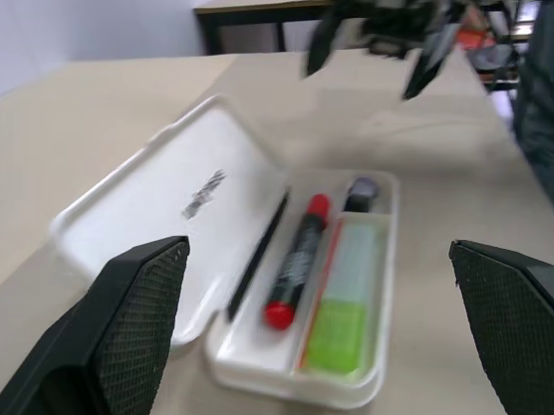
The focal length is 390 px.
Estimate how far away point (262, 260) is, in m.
0.261
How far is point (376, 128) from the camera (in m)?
0.421
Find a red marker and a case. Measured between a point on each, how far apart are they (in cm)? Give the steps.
Red marker: pixel (280, 310), depth ~ 21.8 cm
Case: pixel (207, 180), depth ~ 25.4 cm
Offset across the image ~ 9.1 cm
Depth offset = 25.4 - 21.8 = 3.6 cm
Distance = sqrt(offset across the image**2 + depth offset**2) = sqrt(9.1**2 + 3.6**2) = 9.8 cm
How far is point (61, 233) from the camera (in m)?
0.170
